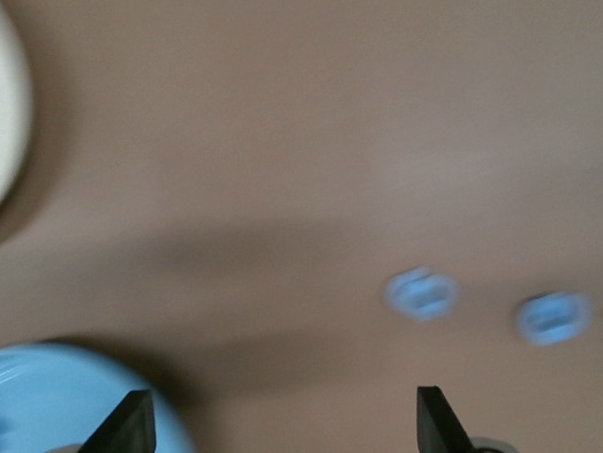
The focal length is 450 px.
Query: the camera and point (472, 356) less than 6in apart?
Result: No.
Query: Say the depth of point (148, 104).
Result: 11.2in.
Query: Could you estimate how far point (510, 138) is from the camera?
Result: 10.7in.
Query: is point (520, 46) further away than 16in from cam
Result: No.
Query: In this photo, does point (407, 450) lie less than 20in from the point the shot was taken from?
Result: Yes.
